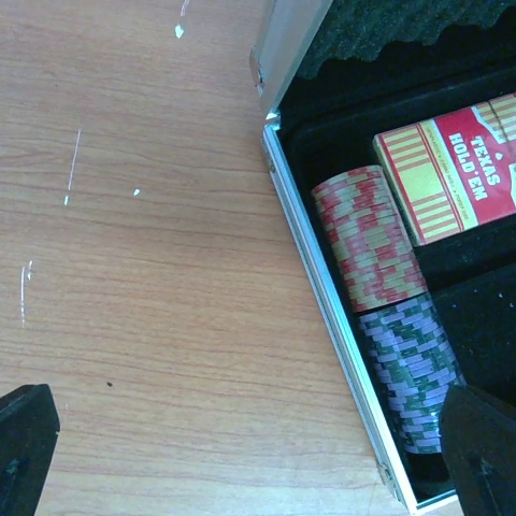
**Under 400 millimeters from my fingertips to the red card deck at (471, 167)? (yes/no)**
yes

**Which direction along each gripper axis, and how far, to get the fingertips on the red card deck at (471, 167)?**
122 millimeters right, 22 millimeters up and 157 millimeters forward

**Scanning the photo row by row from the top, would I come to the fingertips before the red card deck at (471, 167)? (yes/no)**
no

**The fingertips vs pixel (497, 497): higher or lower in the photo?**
higher

